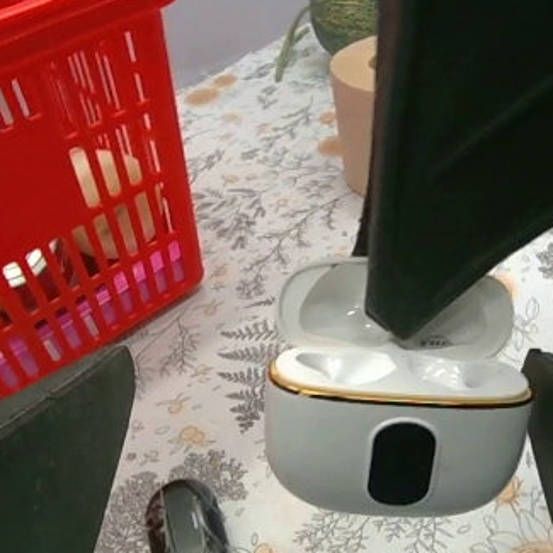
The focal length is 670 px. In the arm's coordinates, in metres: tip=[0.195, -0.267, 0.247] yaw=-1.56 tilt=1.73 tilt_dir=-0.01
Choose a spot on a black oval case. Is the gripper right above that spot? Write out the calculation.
Black oval case: at (188, 538)
Spot straight below the gripper: (327, 365)
Error right in the image: about -0.094 m
Error up in the image: about 0.071 m (as if seen from straight overhead; perspective puts the point's pixel below the landing spot)
Image right, in the arm's axes = (cos(yaw), sin(yaw)) = (cos(-1.56), sin(-1.56)) = (0.011, -1.000)
Image up, in the arm's axes = (-sin(yaw), cos(yaw)) = (1.000, 0.011)
Move = error right * image right + error up * image up = -0.094 * (0.011, -1.000) + 0.071 * (1.000, 0.011) = (0.070, 0.095) m
New position = tip + move = (0.195, -0.267) + (0.070, 0.095) = (0.265, -0.172) m
Distance to move = sqrt(0.070^2 + 0.095^2) = 0.118 m
Lined up (within 0.02 m)? 0.118 >= 0.02, so no
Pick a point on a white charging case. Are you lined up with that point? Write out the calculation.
White charging case: at (390, 422)
Spot straight below the gripper: (327, 365)
Error right in the image: about 0.013 m
Error up in the image: about -0.022 m
Image right, in the arm's axes = (cos(yaw), sin(yaw)) = (cos(-1.56), sin(-1.56)) = (0.011, -1.000)
Image up, in the arm's axes = (-sin(yaw), cos(yaw)) = (1.000, 0.011)
Move = error right * image right + error up * image up = 0.013 * (0.011, -1.000) + (-0.022) * (1.000, 0.011) = (-0.022, -0.013) m
New position = tip + move = (0.195, -0.267) + (-0.022, -0.013) = (0.173, -0.280) m
Distance to move = sqrt((-0.022)^2 + (-0.013)^2) = 0.026 m
Lined up (within 0.02 m)? 0.026 >= 0.02, so no
